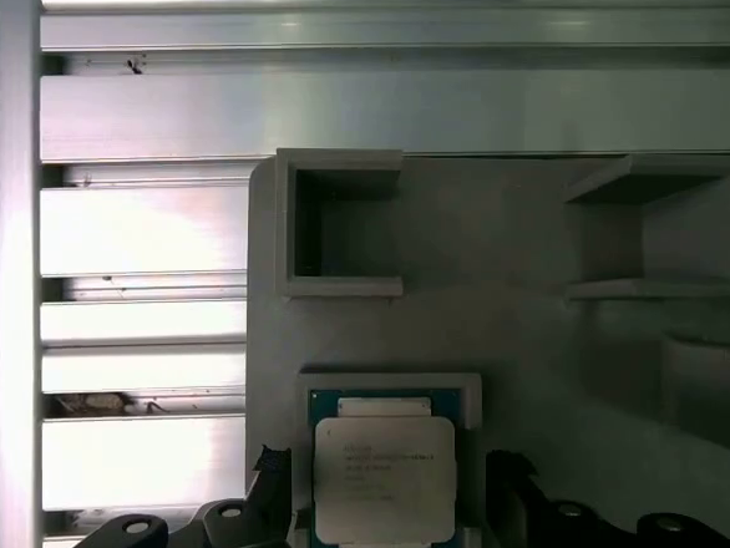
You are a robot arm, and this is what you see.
direct distance the cpu at <384, 485>–the grey fixture plate at <549, 346>: 71mm.
depth reading for the cpu at <384, 485>: 148mm.
Euclidean the spot at <35, 279>–the spot at <665, 375>: 220mm.
spatial distance the spot at <146, 466> to the spot at <10, 463>: 46mm.
the spot at <89, 253> ↔ the spot at <248, 250> distance: 56mm.
the grey fixture plate at <549, 346> depth: 167mm.
the spot at <665, 375> z distance from camera: 169mm.
